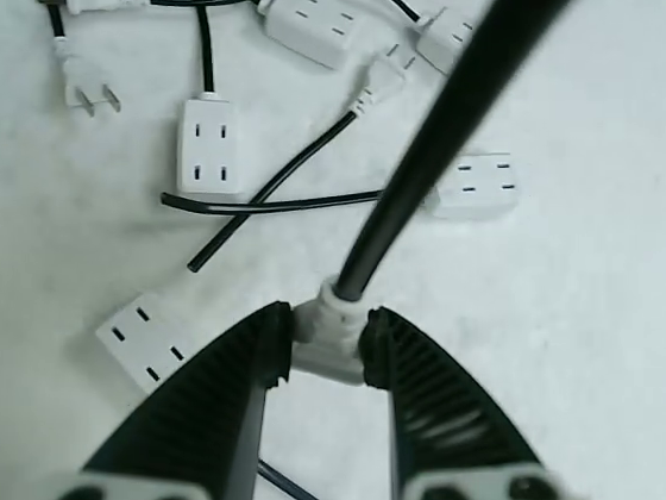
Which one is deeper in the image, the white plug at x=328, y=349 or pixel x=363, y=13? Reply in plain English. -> The more distant is pixel x=363, y=13.
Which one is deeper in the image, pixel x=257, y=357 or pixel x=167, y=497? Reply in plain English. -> The more distant is pixel x=257, y=357.
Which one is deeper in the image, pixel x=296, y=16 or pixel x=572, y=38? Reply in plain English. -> The more distant is pixel x=572, y=38.
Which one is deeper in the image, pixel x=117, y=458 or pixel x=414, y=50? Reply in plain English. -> The more distant is pixel x=414, y=50.
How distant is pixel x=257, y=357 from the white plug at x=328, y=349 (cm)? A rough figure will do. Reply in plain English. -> About 2 cm.
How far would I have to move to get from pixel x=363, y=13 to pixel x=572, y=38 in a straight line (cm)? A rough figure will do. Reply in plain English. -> About 14 cm apart.
